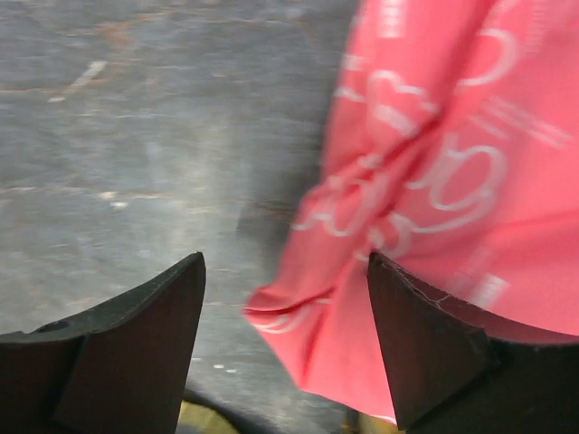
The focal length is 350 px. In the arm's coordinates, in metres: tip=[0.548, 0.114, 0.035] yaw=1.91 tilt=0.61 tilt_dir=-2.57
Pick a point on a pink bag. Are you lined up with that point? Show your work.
Pink bag: pixel (450, 174)
Where the gripper would land if lowered vertically: (285, 257)
Error right in the picture: about 0.060 m
Error up in the picture: about 0.039 m
Picture right, in the arm's axes = (cos(yaw), sin(yaw)) = (cos(1.91), sin(1.91)) = (-0.333, 0.943)
Picture up, in the arm's axes = (-sin(yaw), cos(yaw)) = (-0.943, -0.333)
Move = error right * picture right + error up * picture up = 0.060 * (-0.333, 0.943) + 0.039 * (-0.943, -0.333) = (-0.057, 0.044) m
Goal = tip + move = (0.548, 0.114) + (-0.057, 0.044) = (0.491, 0.158) m
Length of the move = sqrt((-0.057)^2 + 0.044^2) = 0.072 m
Lined up (within 0.02 m)? 0.072 >= 0.02, so no
